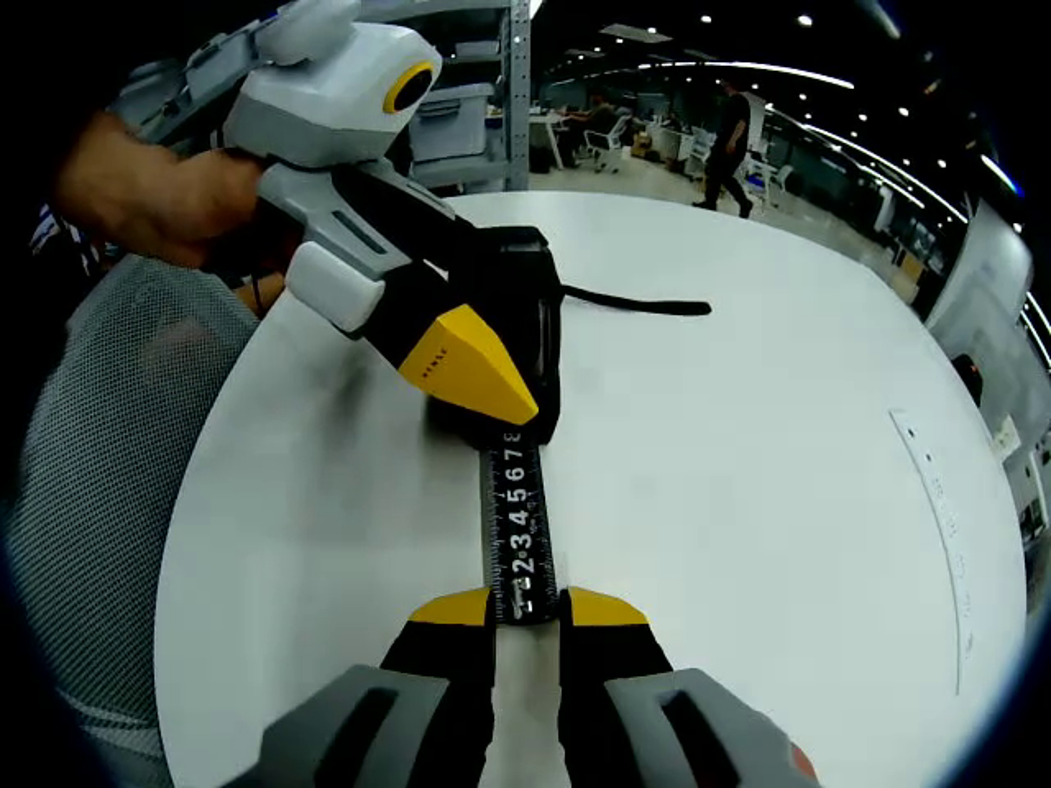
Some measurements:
<question>What is the depth value of the black tape measure?</question>
<answer>110 millimetres</answer>
<question>What does the black tape measure measure across?</question>
<answer>22 millimetres</answer>
